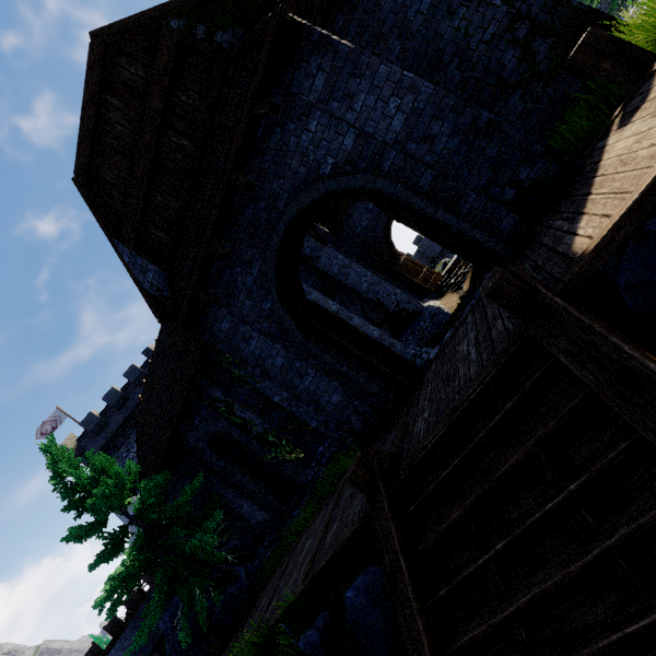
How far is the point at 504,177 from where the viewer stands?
5292mm

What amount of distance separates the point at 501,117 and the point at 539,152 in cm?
325

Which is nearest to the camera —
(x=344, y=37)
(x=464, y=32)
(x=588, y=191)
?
(x=588, y=191)

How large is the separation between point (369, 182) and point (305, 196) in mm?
1162

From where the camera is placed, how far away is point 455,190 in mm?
5608

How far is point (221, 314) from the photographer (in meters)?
7.91

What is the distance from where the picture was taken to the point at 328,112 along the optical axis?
5845 millimetres

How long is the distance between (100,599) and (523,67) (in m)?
17.4

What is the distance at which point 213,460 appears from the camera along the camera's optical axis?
14.2 metres

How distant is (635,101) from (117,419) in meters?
36.4

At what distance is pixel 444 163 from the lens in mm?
5493

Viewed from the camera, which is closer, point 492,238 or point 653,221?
point 653,221

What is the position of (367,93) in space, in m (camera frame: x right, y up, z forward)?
(0.64, 3.75, 5.53)

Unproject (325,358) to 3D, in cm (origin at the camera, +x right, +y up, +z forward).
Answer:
(-6, -61, 712)

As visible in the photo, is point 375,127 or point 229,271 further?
point 229,271

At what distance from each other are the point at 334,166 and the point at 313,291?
517 cm

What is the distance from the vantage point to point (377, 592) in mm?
4182

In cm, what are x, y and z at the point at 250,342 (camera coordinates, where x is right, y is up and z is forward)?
(-174, -33, 789)

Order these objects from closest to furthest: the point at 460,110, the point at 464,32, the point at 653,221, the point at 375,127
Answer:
the point at 653,221 < the point at 460,110 < the point at 375,127 < the point at 464,32

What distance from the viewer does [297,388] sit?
7861 millimetres

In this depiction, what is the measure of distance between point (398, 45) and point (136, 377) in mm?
32416

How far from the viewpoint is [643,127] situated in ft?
12.0

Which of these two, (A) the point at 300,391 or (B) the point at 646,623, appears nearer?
(B) the point at 646,623
